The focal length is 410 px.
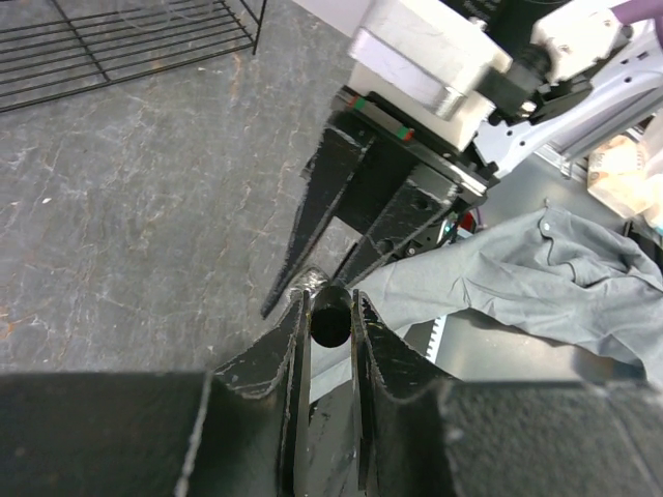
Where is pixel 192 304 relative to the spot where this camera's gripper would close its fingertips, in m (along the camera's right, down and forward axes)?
(-0.157, 0.041, 0.294)

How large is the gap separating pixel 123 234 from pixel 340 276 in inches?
12.99

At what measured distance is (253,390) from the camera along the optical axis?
0.07 meters

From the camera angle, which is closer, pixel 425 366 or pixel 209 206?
pixel 425 366

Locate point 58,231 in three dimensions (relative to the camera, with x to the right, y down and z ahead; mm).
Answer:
(-292, -20, 420)

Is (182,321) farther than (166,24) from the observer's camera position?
No

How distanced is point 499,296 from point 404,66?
495 mm

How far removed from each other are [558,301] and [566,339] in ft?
0.22

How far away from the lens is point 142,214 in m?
0.46

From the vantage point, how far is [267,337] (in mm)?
101

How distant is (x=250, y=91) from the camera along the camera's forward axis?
57.5cm

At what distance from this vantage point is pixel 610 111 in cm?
69.1

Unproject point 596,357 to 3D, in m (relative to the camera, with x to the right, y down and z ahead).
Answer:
(0.404, 0.168, 0.626)

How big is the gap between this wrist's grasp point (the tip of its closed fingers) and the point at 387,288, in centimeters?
33.3

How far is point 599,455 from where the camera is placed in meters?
0.03

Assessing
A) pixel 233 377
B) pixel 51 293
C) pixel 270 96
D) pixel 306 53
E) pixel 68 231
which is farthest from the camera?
pixel 306 53

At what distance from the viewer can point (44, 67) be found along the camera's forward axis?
47.6 cm

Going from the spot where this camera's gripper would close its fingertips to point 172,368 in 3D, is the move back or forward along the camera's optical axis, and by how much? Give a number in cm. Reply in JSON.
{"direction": "forward", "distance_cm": 26.4}

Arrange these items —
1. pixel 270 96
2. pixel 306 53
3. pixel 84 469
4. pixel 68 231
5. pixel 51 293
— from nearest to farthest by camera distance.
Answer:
pixel 84 469 < pixel 51 293 < pixel 68 231 < pixel 270 96 < pixel 306 53

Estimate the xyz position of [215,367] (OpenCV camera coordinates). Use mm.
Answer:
(-129, 124, 429)

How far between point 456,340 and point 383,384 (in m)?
0.51

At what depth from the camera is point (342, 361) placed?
435mm

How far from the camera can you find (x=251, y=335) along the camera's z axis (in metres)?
0.45

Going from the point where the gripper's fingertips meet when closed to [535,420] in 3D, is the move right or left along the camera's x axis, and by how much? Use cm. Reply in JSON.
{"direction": "right", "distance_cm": 1.7}

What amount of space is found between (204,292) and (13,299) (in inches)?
6.91

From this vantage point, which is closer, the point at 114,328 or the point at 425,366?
the point at 425,366

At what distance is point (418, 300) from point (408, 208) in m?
0.33
